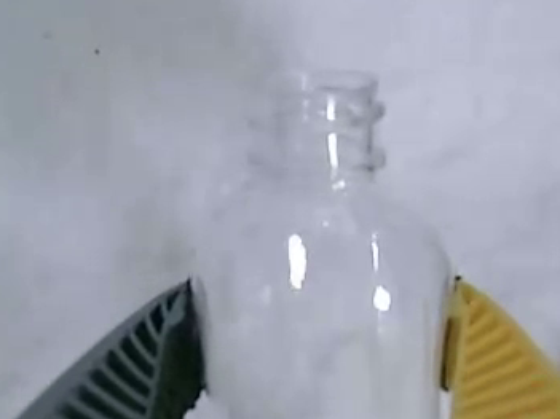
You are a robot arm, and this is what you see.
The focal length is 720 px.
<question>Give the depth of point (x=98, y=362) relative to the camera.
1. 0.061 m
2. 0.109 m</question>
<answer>2.</answer>
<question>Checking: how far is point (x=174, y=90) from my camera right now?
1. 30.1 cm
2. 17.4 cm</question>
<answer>2.</answer>
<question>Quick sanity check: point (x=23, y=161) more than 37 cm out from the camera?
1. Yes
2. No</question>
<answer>2.</answer>
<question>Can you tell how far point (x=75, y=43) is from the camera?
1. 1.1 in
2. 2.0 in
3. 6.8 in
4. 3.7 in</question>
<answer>3.</answer>
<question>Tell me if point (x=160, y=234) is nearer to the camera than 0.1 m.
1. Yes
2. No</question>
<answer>2.</answer>
